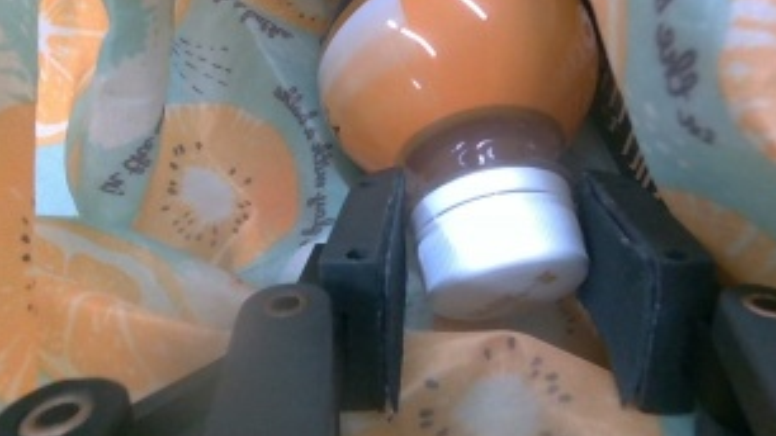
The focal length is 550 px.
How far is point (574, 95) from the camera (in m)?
0.124
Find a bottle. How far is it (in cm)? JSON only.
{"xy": [457, 77], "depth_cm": 11.4}
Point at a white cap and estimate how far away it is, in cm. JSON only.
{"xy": [498, 234], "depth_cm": 8.9}
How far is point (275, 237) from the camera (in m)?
0.137
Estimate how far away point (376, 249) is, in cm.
7.7
